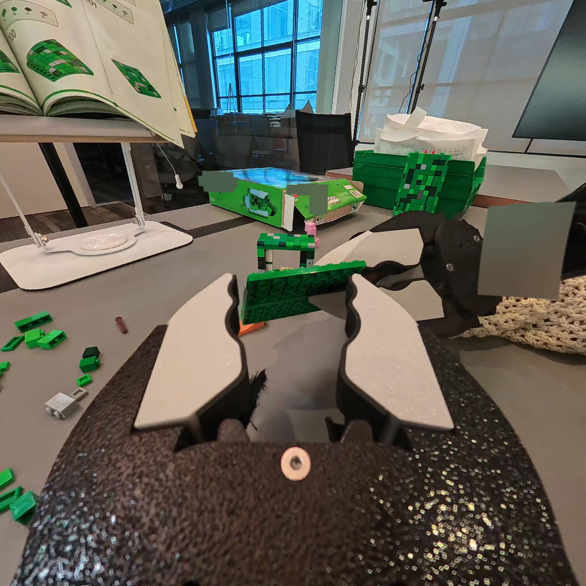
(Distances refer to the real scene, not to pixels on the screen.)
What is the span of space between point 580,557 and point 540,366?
14.5 centimetres

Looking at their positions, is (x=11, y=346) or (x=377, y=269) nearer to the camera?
(x=377, y=269)

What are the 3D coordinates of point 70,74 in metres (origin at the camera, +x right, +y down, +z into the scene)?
(-0.225, -0.221, 0.249)

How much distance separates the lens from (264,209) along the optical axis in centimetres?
50.7

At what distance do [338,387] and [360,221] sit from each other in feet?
1.791

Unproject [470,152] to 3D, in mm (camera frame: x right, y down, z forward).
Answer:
(363, -287, 502)

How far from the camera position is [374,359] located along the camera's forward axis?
77 millimetres

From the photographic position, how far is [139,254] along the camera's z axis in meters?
0.368

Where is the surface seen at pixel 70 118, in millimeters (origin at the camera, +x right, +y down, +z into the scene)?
(-258, -202, 285)

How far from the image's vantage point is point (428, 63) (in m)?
3.206

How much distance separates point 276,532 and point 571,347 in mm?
302

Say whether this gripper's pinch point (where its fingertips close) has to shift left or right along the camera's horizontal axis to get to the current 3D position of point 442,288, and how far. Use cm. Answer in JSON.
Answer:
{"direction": "right", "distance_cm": 10.5}

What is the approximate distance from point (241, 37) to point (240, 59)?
286 mm

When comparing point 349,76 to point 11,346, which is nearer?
point 11,346

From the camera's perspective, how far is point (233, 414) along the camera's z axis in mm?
72

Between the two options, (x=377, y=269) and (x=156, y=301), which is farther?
(x=156, y=301)

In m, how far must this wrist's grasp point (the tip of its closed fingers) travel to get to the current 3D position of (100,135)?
0.358

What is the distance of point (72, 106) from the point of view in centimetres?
26.8

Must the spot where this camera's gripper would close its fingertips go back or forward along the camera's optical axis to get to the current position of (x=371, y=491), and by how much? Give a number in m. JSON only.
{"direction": "back", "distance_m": 0.098}

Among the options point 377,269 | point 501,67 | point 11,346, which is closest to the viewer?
point 377,269

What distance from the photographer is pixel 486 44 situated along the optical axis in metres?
2.829

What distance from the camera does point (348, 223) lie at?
21.66 inches

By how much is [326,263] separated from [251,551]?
13.0 cm

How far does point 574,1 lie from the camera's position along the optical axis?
1605 millimetres

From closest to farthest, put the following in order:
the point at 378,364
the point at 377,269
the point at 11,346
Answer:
the point at 378,364
the point at 377,269
the point at 11,346

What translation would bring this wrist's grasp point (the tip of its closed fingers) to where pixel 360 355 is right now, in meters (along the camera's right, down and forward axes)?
(0.021, 0.029, -0.065)

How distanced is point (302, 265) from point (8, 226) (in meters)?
3.577
